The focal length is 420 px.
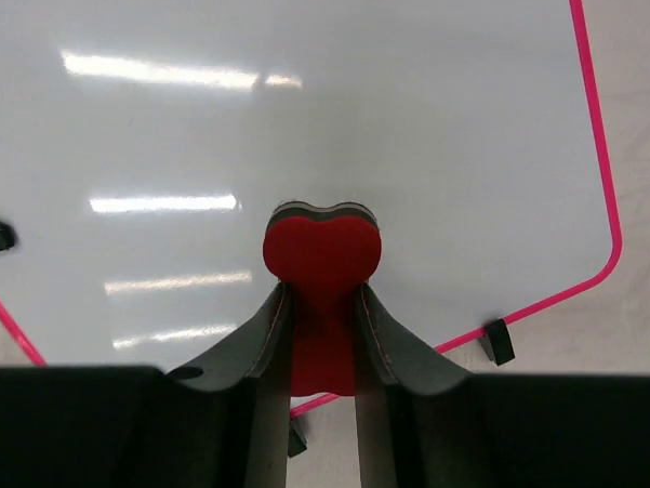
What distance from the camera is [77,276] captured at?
23.3 cm

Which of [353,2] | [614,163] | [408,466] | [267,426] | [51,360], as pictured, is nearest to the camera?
[408,466]

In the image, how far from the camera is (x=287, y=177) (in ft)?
0.77

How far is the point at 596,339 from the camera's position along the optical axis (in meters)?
0.29

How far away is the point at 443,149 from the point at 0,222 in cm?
24.5

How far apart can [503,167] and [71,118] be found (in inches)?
9.50

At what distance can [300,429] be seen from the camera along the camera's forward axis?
293mm

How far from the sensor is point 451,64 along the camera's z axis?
0.764 ft

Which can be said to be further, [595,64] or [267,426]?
[595,64]

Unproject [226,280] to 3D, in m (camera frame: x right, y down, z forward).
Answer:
(-0.057, 0.021, 0.246)

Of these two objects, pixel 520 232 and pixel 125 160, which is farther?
pixel 520 232

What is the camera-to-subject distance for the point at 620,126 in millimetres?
332

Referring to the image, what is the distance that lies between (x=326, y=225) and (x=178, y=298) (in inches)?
5.65

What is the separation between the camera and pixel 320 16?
0.22 metres

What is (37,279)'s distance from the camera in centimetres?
23.0

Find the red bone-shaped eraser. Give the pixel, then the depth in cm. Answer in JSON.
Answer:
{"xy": [321, 277], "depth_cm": 14.2}

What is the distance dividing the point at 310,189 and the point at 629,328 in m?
0.24

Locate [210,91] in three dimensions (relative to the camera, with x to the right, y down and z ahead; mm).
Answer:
(-60, -79, 218)
